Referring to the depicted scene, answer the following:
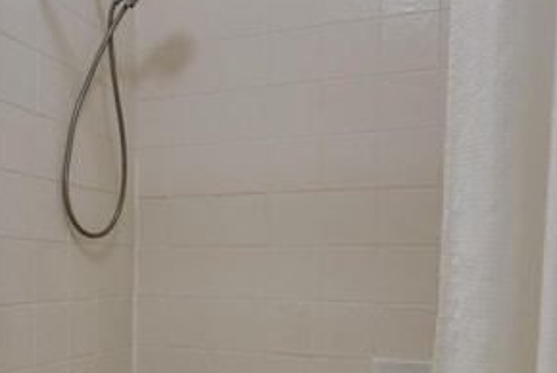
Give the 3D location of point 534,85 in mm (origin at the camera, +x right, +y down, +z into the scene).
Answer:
(352, -136, 1031)

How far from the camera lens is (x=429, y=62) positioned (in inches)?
67.4

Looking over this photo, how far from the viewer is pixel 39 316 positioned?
4.53 feet

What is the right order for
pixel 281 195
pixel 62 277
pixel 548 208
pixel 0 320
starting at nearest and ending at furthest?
1. pixel 548 208
2. pixel 0 320
3. pixel 62 277
4. pixel 281 195

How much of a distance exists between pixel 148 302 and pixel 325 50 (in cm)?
82

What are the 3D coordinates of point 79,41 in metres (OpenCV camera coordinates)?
(-0.48, -0.35, 1.61)

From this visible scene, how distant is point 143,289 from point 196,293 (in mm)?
165

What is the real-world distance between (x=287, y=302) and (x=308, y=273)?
94 mm

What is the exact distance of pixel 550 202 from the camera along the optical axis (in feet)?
3.11

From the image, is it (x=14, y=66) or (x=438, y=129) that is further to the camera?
(x=438, y=129)

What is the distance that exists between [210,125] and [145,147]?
0.20 meters

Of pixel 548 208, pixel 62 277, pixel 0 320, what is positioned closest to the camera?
pixel 548 208

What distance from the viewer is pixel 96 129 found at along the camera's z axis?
1684 mm

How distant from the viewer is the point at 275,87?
1.81 metres

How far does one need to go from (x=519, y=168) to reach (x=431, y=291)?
28.2 inches

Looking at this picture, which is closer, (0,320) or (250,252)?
(0,320)

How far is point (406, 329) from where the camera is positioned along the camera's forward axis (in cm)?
166

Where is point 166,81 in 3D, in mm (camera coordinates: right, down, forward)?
(-319, -290, 1895)

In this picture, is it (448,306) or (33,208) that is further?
(33,208)

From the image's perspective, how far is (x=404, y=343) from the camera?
1657 mm

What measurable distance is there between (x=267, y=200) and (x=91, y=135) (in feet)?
1.60

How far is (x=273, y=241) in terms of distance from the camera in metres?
1.77

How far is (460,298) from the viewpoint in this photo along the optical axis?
3.17ft
